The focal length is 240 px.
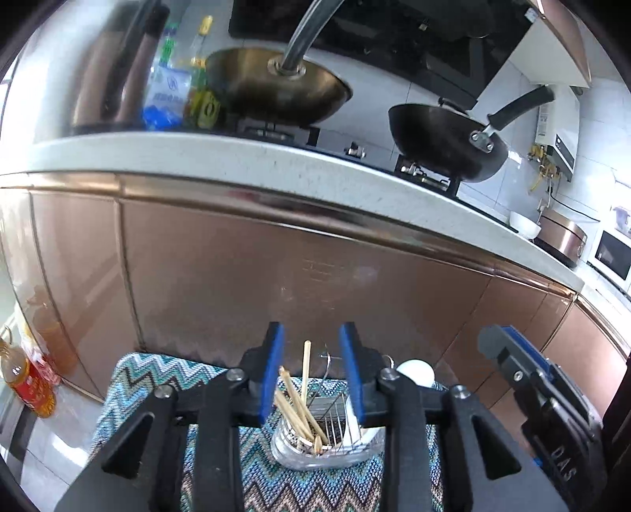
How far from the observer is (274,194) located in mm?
239

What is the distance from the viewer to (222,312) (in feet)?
1.01

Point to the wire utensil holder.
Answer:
(335, 410)

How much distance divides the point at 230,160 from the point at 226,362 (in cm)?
30.9

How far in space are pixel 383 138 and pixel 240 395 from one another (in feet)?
2.81

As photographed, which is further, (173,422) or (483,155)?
(483,155)

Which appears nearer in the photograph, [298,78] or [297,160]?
[297,160]

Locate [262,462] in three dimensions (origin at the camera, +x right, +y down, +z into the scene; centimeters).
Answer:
(-6.4, 25.7, 23.2)

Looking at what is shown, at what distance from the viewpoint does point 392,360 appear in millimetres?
390

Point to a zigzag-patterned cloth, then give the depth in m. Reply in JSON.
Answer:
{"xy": [133, 382], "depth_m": 0.262}

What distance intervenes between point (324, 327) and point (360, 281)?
8.6 centimetres

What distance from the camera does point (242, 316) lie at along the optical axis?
0.31 meters

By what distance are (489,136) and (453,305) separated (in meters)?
0.33

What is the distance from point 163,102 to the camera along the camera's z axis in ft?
1.12

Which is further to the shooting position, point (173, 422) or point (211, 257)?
point (211, 257)

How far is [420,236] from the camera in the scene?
275mm

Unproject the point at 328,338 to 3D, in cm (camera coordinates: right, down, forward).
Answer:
(2.3, 10.8, 34.6)

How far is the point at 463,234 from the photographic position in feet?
0.89

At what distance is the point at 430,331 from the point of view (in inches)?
14.43
